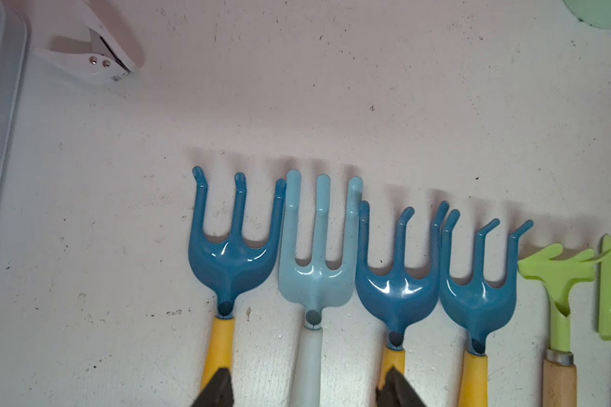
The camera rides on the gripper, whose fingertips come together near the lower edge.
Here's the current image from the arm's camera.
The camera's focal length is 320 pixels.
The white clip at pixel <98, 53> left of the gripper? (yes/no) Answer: Yes.
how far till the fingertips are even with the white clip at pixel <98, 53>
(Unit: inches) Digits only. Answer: 7.7
